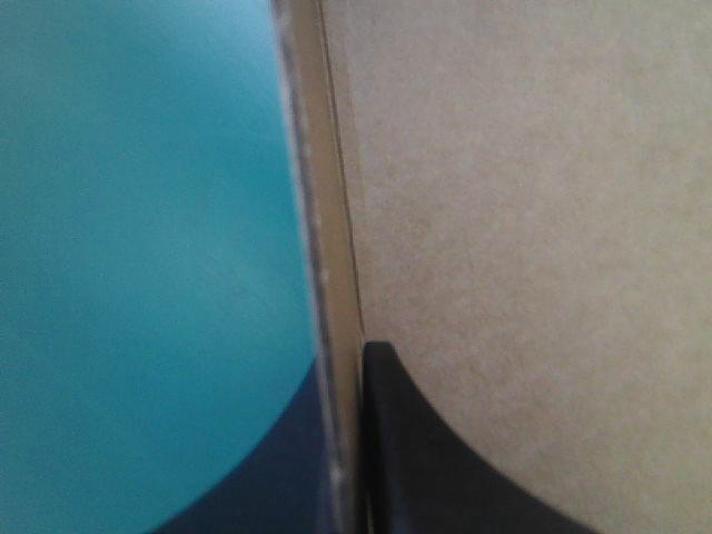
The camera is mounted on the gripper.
[request] Where along the depth axis is pixel (403, 510), counting from the camera? Report lengths in centimetres.
[reply] around 6.2 cm
[request] i need the depth for pixel (257, 466)
Report lengths in centimetres.
[reply] around 7.3 cm
[request] What distance is pixel (365, 389) from the camera at? Report lengths in centimetres.
[reply] around 10.2 cm
[request] Give me the range from the camera to pixel (264, 486). Report lengths in centimetres.
[reply] around 6.8 cm
[request] Distance from camera to pixel (438, 510): does it exceed 5 cm?
[reply] yep
[request] what depth is pixel (305, 506) at
Report lengths in centimetres.
[reply] around 6.3 cm
[request] Depth estimate for pixel (405, 505), please. Report lengths in centimetres.
[reply] around 6.3 cm
